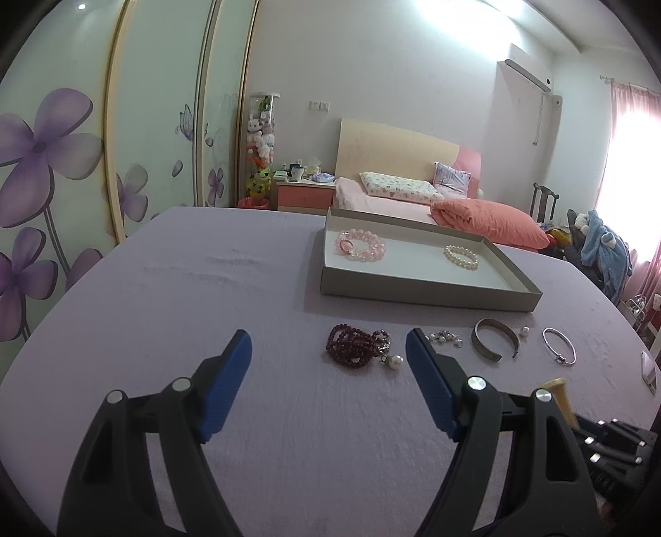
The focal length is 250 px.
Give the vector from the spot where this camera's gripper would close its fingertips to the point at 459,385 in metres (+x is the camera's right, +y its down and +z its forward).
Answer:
(0.044, 0.005, -0.059)

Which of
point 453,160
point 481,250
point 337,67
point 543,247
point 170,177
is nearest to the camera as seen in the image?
point 481,250

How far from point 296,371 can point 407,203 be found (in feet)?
6.092

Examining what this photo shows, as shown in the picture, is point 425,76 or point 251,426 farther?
point 425,76

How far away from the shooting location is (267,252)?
35.1 cm

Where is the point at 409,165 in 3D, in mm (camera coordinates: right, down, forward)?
(748, -972, 2155)

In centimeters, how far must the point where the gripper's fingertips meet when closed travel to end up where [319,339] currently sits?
10.0

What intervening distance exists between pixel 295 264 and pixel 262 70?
2.273 m

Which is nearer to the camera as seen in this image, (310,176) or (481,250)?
(481,250)

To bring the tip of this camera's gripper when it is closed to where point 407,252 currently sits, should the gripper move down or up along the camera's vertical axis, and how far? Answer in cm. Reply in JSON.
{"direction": "up", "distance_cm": 6.2}

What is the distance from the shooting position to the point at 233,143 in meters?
1.867

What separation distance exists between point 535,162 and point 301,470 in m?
3.616

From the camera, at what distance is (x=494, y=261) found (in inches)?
16.17

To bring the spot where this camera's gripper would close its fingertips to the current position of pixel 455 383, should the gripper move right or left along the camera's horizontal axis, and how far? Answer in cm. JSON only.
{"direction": "right", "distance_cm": 4.3}

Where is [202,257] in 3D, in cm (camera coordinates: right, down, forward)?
(-17.4, -1.6, 31.5)

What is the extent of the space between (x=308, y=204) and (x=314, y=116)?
82.8 centimetres

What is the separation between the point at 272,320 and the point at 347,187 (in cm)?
187.9

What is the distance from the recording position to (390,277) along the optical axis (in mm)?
267

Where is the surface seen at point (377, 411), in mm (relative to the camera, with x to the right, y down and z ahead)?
(36, 107, 167)

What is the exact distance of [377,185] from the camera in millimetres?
1840

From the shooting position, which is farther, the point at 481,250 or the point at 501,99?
the point at 501,99

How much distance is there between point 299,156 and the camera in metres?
2.135

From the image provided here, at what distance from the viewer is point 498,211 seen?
1251mm

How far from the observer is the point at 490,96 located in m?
1.809

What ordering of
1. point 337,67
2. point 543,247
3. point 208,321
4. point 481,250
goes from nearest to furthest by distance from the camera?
point 208,321, point 481,250, point 543,247, point 337,67

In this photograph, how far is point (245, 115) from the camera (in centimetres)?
181.5

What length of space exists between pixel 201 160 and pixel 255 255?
1.306 meters
